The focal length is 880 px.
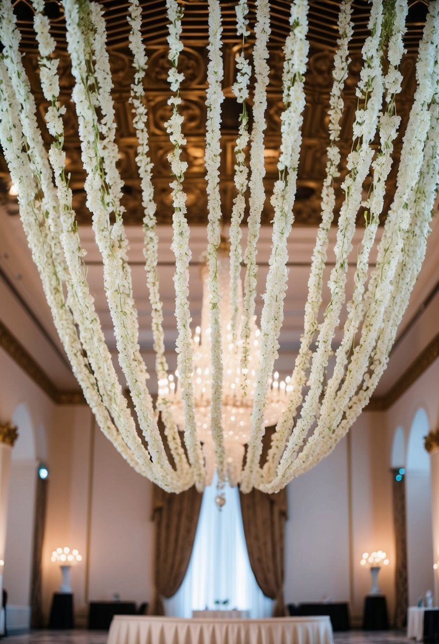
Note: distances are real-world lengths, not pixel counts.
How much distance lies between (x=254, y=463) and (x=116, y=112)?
12.1 feet

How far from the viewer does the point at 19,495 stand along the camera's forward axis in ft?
55.3

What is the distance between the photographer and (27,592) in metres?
16.4

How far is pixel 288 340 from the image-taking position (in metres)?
16.0

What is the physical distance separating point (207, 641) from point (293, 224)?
5163 mm

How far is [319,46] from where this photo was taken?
7297 millimetres

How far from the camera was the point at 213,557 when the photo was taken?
57.0ft

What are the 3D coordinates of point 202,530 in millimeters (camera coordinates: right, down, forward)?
(-339, 4181, 17609)

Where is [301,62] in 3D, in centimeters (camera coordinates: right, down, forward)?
(40, -127, 430)

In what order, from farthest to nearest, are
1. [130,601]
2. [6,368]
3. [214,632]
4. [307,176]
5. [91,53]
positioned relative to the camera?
[130,601] → [6,368] → [307,176] → [214,632] → [91,53]

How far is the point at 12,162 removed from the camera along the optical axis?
5.11m

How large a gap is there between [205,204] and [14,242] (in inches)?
104

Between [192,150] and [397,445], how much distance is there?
1036 cm

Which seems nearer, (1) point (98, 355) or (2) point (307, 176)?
(1) point (98, 355)

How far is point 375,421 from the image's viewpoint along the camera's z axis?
18656mm

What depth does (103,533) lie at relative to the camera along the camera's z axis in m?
17.8

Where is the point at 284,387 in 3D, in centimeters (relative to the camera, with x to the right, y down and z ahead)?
(75, 75, 1015)

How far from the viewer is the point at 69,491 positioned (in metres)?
18.1

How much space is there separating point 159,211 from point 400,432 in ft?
28.6

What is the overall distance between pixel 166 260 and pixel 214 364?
6.02 m

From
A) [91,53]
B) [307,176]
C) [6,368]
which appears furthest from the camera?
[6,368]

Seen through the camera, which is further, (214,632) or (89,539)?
(89,539)
